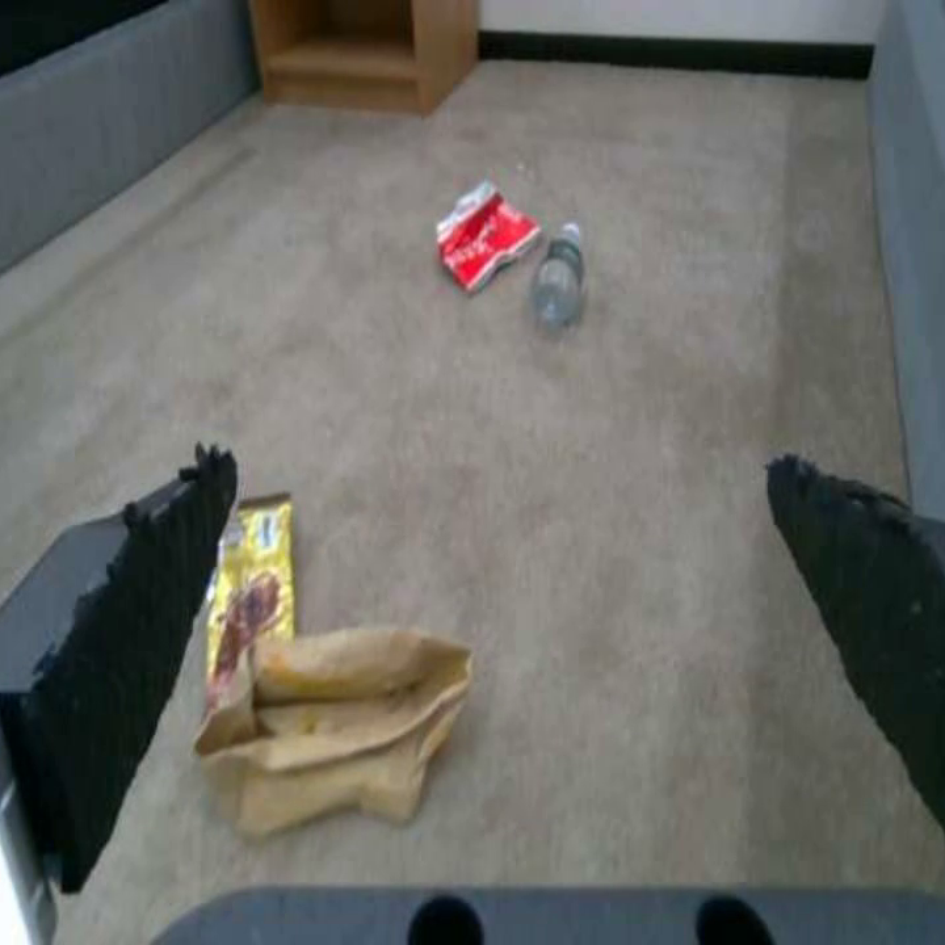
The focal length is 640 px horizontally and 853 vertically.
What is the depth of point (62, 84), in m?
1.05
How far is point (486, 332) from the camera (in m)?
0.81
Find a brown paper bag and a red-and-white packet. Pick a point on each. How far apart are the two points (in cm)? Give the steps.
Brown paper bag: pixel (336, 719), depth ~ 44.5 cm
Red-and-white packet: pixel (484, 234), depth ~ 91.4 cm
Difference in the image plane ~ 40.8 cm
Depth difference = 91.4 - 44.5 = 46.9 cm
Straight-line distance = sqrt(difference in the image plane**2 + depth difference**2) = sqrt(40.8**2 + 46.9**2) = 62.2 cm
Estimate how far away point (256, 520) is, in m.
0.59
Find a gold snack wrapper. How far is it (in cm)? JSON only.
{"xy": [253, 586], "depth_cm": 55.3}
